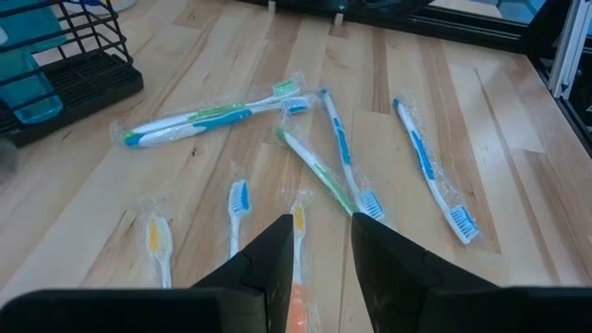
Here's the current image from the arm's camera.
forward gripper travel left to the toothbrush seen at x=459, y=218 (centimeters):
12.4
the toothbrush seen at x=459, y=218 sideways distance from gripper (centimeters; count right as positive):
12.4
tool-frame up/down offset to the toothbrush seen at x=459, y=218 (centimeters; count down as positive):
6.8
